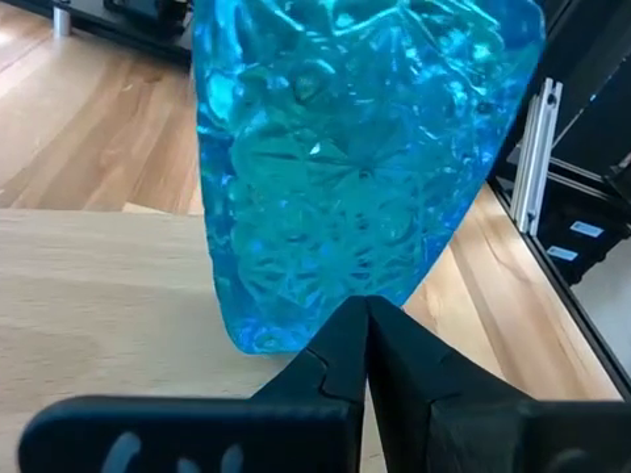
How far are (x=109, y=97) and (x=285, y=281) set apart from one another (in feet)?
0.859

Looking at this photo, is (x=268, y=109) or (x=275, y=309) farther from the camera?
(x=275, y=309)

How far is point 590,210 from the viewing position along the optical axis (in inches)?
19.56

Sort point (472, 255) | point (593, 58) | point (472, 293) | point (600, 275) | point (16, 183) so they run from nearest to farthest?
1. point (16, 183)
2. point (472, 293)
3. point (472, 255)
4. point (593, 58)
5. point (600, 275)

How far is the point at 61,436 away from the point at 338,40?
66mm

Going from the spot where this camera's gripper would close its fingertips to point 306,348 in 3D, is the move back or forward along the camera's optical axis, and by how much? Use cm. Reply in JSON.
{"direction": "back", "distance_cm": 3.5}

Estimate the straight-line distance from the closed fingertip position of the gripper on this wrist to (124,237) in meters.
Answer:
0.093

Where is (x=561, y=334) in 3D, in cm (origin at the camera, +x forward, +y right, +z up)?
(28.9, 17.2, -6.8)

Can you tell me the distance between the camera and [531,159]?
400mm

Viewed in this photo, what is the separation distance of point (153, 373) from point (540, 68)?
426 mm

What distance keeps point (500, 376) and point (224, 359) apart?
17.4cm

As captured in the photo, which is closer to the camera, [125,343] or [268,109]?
[268,109]

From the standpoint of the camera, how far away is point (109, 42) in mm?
363

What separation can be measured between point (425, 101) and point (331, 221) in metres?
0.032

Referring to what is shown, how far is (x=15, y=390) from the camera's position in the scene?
0.104 metres

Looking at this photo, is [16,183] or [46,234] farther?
[16,183]

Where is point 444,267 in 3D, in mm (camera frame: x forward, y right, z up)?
(299, 92, -22)

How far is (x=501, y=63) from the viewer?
0.081 m

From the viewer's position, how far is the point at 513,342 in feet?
0.862

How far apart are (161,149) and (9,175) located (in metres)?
0.086

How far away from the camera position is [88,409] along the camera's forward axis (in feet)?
0.115

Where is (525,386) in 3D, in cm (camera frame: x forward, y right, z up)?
(23.7, 12.0, -8.6)

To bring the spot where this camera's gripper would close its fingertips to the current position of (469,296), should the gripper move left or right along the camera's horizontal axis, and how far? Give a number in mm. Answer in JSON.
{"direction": "right", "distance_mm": 90}

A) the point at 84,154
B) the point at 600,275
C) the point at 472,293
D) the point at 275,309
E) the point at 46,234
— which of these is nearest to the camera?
the point at 275,309

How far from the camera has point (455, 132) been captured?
0.282 ft

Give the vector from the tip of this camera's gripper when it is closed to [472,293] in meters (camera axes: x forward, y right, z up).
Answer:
(0.177, 0.093, -0.019)

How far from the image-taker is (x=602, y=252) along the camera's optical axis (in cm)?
54.2
